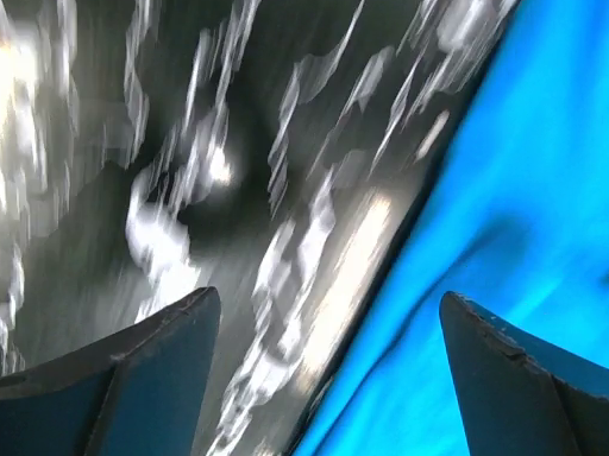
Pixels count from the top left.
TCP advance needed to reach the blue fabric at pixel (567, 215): 7.2 centimeters.
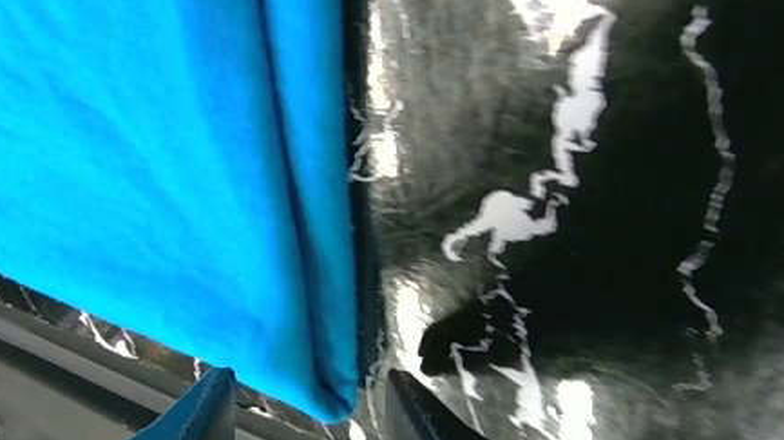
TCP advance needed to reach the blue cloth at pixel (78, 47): 5.2 centimeters.
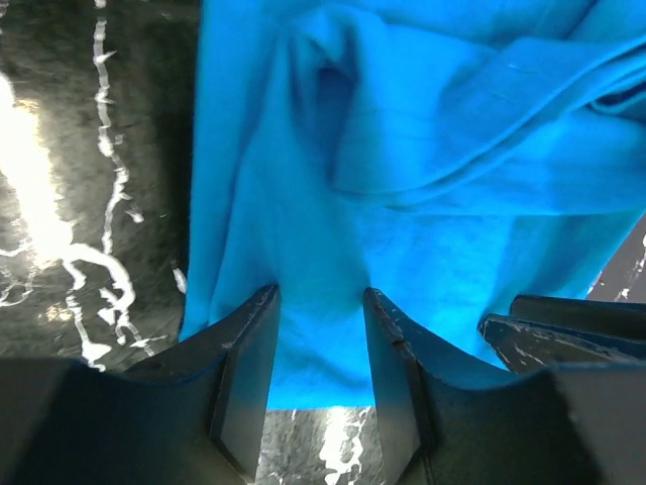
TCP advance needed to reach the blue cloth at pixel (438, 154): 1.2 centimeters.
